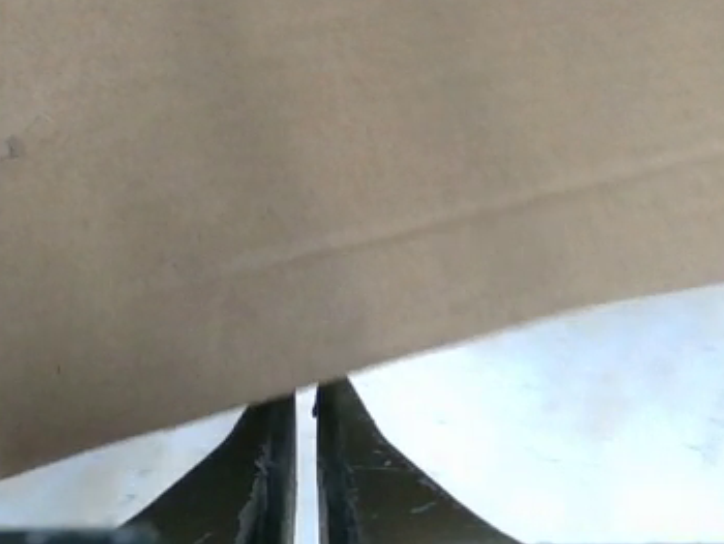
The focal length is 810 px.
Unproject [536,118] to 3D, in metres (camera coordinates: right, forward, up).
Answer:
(0.035, 0.165, 0.031)

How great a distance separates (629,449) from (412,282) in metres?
0.124

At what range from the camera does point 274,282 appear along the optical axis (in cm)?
13.9

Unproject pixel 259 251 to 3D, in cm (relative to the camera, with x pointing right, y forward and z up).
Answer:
(-1.8, 13.9, 0.4)

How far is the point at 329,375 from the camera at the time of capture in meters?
0.138

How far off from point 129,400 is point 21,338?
0.064ft

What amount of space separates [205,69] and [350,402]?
6.4 centimetres

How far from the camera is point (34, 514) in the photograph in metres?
0.177

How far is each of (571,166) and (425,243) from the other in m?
0.038

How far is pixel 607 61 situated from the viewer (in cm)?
17.4

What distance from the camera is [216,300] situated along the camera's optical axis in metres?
0.135

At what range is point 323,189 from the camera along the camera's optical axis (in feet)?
0.480

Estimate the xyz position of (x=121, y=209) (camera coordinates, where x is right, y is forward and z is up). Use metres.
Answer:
(-0.040, 0.132, 0.010)

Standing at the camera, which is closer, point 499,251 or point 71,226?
point 71,226

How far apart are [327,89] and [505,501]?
0.425 feet

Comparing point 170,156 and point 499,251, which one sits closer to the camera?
point 170,156

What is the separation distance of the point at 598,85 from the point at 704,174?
0.104ft

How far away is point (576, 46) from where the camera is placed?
17.2 centimetres

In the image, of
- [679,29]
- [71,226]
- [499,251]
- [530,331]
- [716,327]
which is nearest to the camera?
[71,226]

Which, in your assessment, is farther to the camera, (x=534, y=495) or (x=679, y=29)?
(x=534, y=495)

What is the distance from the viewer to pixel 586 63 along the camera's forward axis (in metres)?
0.172

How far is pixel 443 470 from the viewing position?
216 mm

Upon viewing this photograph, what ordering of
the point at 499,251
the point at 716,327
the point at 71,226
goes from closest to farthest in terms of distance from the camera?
the point at 71,226 → the point at 499,251 → the point at 716,327
